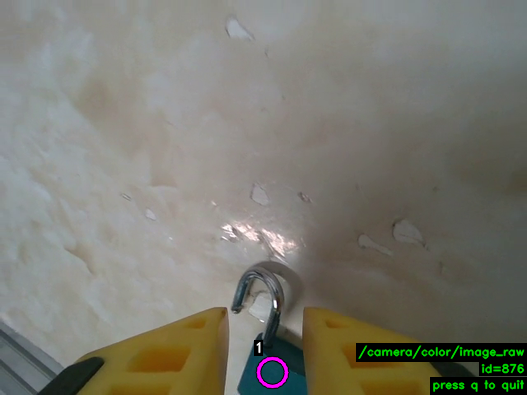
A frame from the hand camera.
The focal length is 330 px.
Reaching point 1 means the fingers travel two millimetres right, twenty-six millimetres down and three millimetres forward.
